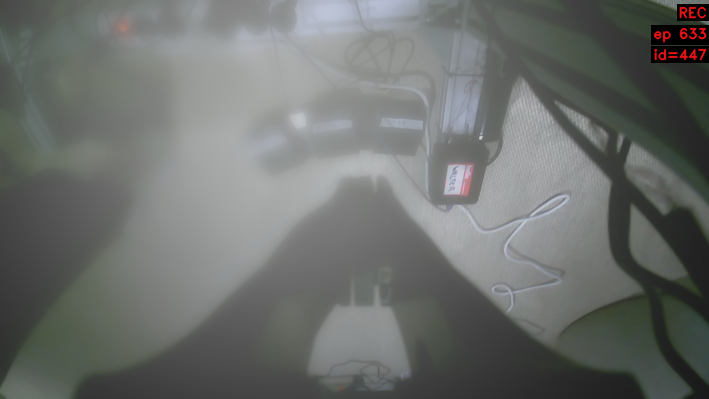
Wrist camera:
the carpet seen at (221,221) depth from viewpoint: 0.842 metres
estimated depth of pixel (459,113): 0.559 metres
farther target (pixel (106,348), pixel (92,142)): Pixel (106,348)
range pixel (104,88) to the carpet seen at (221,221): 0.396 metres
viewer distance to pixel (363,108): 0.602 metres
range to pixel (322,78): 0.609 metres
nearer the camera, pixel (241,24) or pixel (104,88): Pixel (241,24)
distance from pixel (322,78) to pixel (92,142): 0.566 metres
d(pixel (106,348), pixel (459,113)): 1.629 metres
